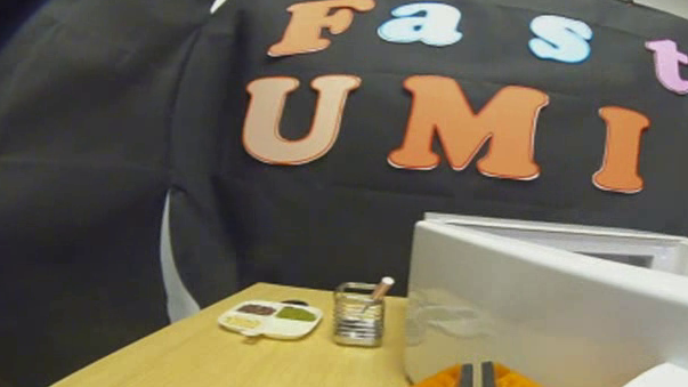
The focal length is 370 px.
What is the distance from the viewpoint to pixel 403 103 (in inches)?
35.09

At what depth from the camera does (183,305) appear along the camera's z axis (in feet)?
3.474

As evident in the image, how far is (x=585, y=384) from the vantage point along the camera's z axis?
115 millimetres

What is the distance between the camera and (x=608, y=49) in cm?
78.9

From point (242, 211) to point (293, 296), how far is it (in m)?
0.335

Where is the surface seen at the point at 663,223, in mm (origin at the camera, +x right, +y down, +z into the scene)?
(816, 73, 676)

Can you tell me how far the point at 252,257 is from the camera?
1.008 metres

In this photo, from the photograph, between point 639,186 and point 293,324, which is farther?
point 639,186

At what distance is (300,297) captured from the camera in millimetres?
800

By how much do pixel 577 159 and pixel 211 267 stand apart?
43.05 inches

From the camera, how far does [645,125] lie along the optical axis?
0.720 m

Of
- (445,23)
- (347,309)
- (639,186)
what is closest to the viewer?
(347,309)

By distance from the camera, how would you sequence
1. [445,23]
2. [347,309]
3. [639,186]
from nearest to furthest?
[347,309] < [639,186] < [445,23]

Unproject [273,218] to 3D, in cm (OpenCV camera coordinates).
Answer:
(-19.5, 7.2, 98.2)

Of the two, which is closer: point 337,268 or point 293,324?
point 293,324

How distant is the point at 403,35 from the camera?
940 mm

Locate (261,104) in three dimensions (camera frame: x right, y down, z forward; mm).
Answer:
(-250, -284, 1011)

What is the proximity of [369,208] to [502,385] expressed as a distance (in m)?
0.786

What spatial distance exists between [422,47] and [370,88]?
0.649ft

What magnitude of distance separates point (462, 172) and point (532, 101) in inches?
11.19

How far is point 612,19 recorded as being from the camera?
32.11 inches

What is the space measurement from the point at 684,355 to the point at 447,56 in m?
0.965
